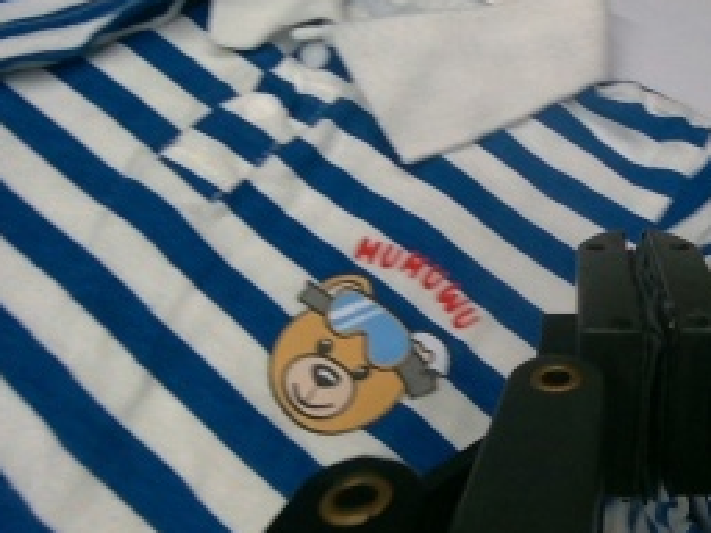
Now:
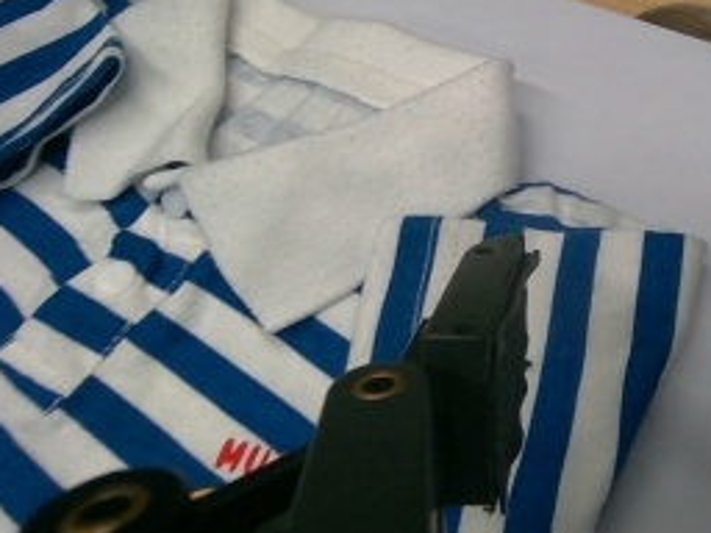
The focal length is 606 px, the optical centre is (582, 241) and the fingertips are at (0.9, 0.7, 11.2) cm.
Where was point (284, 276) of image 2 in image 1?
[422, 118]
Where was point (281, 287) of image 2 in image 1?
[419, 127]
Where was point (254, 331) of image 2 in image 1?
[384, 163]
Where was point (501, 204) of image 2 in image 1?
[597, 91]
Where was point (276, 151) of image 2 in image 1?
[421, 18]
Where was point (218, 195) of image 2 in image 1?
[371, 45]
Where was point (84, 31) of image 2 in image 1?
out of view
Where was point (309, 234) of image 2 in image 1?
[445, 88]
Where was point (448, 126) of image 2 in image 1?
[560, 22]
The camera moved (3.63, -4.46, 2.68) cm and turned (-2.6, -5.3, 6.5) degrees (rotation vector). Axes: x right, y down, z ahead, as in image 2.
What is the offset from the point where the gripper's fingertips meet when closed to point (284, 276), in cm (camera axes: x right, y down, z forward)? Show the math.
In image 1: (422, 118)
Lens distortion: small
Corrected for the turn = (422, 118) rotated by (2.6, 5.3, -6.5) degrees = (465, 108)
Parallax in x = 465 - 284 = 181 px
Pixels from centre = 465 - 582 = -117 px
Depth = (focal length · move right - pixels from centre · move ahead) / parallax = (606 · 3.63 - (-117) · 2.68) / 181 = (2199.78 - (-313.56)) / 181 = 2513.34 / 181 = 13.9 cm
Right of the camera = (x - centre x) · depth / focal length = (284 - 582) · 13.9 / 606 = -6.8 cm
Down from the camera = (y - centre y) · depth / focal length = (276 - 241) · 13.9 / 606 = 0.8 cm
From the fingertips = (right, down, depth) - fingertips = (-6.8, 0.8, 13.9) - (0.9, 0.7, 11.2) = (-7.7, 0.1, 2.7) cm
Would the fingertips close on that exact spot? no
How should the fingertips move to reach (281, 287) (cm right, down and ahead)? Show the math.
In image 1: (419, 127)
Lens distortion: small
Corrected for the turn = (419, 127) rotated by (2.6, 5.3, -6.5) degrees = (463, 117)
Parallax in x = 463 - 281 = 182 px
Pixels from centre = 463 - 582 = -119 px
Depth = (focal length · move right - pixels from centre · move ahead) / parallax = (606 · 3.63 - (-119) · 2.68) / 182 = (2199.78 - (-318.92)) / 182 = 2518.7 / 182 = 13.8 cm
Right of the camera = (x - centre x) · depth / focal length = (281 - 582) · 13.8 / 606 = -6.9 cm
Down from the camera = (y - centre y) · depth / focal length = (287 - 241) · 13.8 / 606 = 1.0 cm
From the fingertips = (right, down, depth) - fingertips = (-6.9, 1.0, 13.8) - (0.9, 0.7, 11.2) = (-7.8, 0.3, 2.6) cm
Would the fingertips close on that exact spot? no
